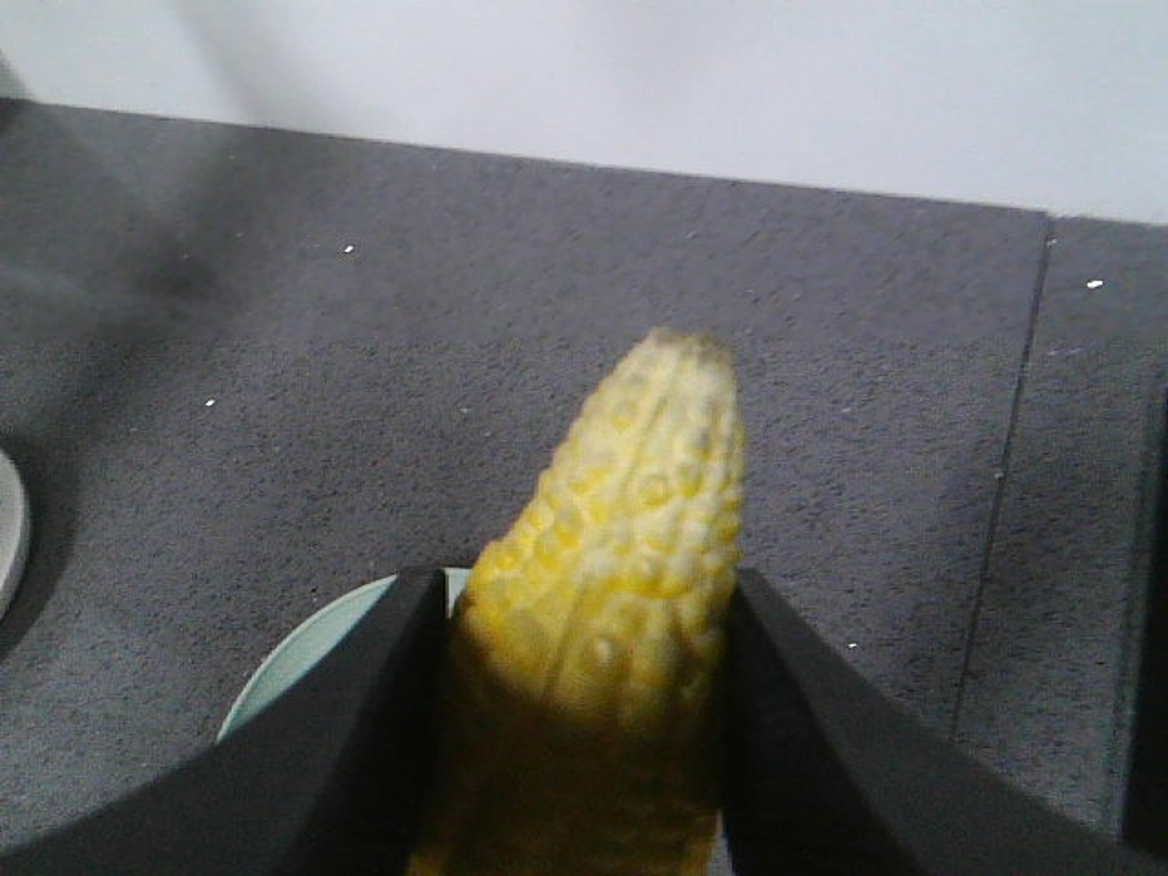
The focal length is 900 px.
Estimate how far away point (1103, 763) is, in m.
0.36
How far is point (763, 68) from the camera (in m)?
0.50
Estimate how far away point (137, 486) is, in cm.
55.9
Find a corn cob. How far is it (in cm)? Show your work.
Pixel: (577, 701)
Endpoints: (465, 596), (723, 617)
Size in the image = sqrt((723 - 465)^2 + (617 - 596)^2) = 259 px
Actual size ≈ 3.0 cm
Depth = focal length * actual size / size in the image = 900 * 3.0 / 259 = 10.4 cm
